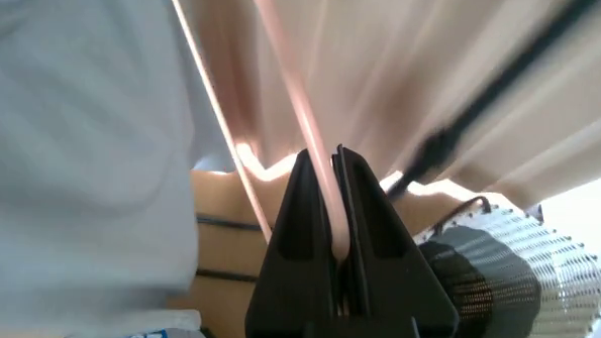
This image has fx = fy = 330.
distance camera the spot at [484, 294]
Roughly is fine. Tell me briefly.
The camera is 92 centimetres from the spot at [484, 294].

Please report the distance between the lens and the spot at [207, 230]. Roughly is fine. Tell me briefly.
About 101 centimetres.

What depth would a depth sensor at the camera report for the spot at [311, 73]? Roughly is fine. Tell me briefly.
Roughly 81 centimetres from the viewpoint.

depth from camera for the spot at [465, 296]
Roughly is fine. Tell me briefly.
Maybe 93 centimetres.

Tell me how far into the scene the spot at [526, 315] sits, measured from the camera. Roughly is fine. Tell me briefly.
It's 78 centimetres away.

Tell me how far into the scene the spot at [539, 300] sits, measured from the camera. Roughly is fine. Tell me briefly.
Approximately 77 centimetres.

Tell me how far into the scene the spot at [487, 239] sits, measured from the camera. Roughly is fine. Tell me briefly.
Looks like 84 centimetres.

